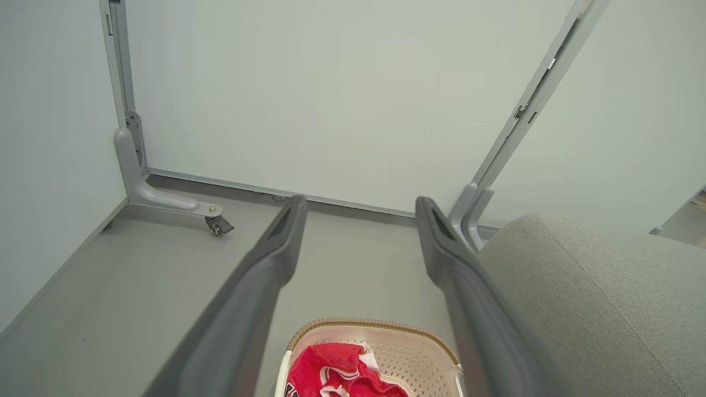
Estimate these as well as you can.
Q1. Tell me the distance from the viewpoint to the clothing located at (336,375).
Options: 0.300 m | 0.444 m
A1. 0.444 m

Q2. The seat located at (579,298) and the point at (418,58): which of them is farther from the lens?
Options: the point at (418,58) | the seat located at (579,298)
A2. the point at (418,58)

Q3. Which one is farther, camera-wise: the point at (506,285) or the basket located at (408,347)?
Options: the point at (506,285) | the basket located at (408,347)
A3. the point at (506,285)

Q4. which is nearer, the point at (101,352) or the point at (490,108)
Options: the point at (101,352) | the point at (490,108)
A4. the point at (101,352)

